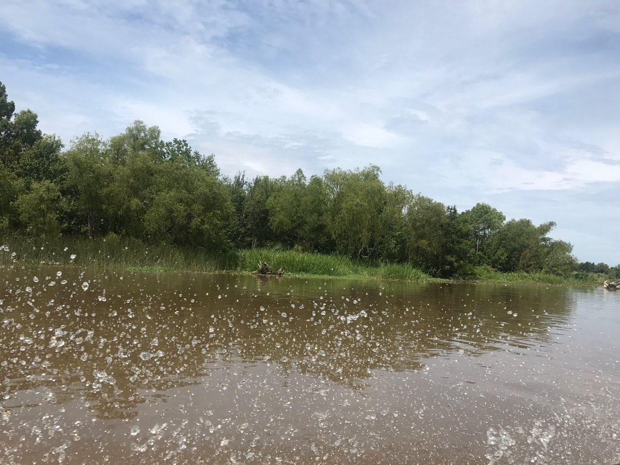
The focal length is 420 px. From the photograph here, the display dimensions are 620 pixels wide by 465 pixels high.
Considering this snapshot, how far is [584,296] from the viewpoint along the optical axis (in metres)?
24.6

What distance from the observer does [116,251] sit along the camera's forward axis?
72.7 ft

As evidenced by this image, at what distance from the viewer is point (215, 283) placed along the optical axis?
1631cm

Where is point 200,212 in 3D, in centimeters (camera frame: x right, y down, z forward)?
(-723, -132, 2773)

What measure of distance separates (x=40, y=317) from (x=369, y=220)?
30511 mm

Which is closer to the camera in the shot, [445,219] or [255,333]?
[255,333]

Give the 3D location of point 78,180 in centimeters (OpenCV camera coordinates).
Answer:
(-1338, -299, 2436)

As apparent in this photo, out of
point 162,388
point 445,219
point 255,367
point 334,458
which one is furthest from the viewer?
point 445,219

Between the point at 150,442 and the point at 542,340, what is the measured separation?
757 cm

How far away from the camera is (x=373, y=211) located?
36.1 metres

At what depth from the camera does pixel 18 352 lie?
5012 mm

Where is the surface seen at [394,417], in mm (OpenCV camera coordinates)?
(780, 1716, 3908)

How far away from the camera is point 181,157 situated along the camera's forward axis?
30906 mm

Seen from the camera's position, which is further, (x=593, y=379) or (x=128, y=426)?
(x=593, y=379)

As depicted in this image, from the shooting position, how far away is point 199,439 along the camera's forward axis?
10.5ft

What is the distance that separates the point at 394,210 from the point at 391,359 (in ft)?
107

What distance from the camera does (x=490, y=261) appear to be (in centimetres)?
5212

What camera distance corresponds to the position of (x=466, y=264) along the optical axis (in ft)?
127

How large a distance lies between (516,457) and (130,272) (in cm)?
1783

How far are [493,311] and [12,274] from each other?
49.7 feet

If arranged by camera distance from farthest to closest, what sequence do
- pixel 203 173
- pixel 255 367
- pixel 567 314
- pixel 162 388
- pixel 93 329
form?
pixel 203 173 → pixel 567 314 → pixel 93 329 → pixel 255 367 → pixel 162 388

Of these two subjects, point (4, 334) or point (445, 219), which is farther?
point (445, 219)

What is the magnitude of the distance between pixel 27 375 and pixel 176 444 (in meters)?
2.22
